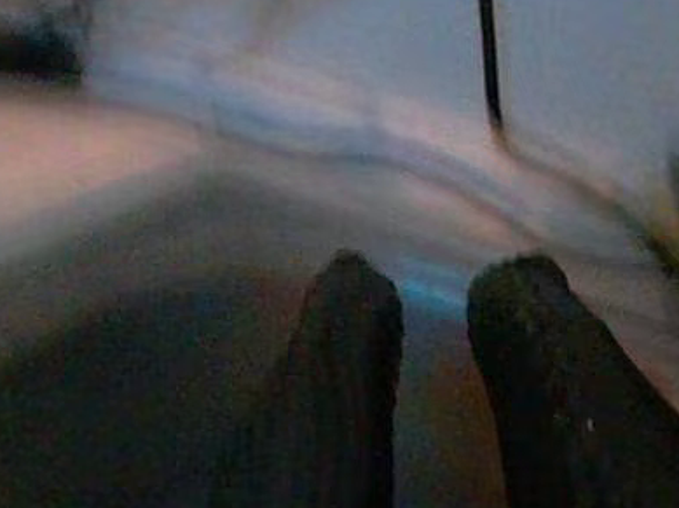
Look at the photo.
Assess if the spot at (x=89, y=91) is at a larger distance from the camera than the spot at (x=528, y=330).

Yes.

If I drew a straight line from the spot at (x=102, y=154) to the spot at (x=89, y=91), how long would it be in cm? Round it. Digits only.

9

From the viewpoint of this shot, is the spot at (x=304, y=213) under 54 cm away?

Yes.

